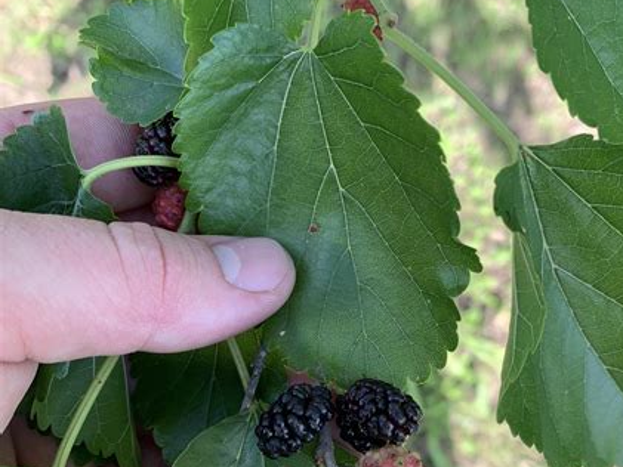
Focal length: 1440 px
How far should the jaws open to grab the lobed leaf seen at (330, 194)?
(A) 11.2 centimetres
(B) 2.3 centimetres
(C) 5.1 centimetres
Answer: (C) 5.1 centimetres
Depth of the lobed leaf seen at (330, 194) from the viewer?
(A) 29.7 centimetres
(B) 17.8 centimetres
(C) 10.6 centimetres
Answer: (A) 29.7 centimetres
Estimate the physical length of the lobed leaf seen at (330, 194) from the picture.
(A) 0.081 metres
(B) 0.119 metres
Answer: (A) 0.081 metres
